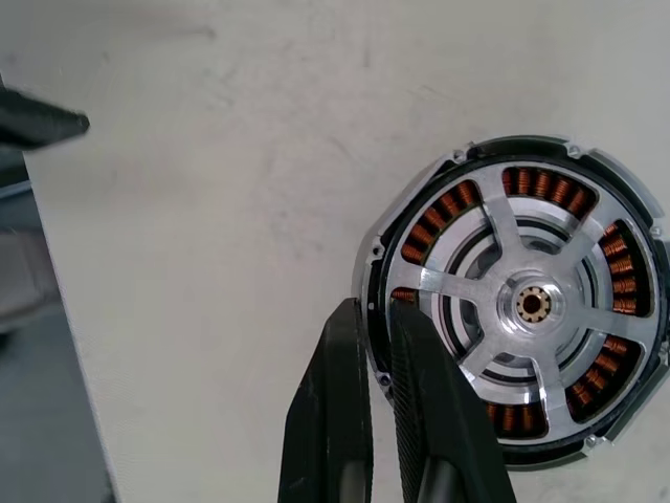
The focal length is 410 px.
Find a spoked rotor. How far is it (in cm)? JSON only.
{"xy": [535, 306], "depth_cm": 9.5}
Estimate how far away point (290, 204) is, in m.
0.184
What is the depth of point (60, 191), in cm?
17.1
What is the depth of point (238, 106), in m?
0.191
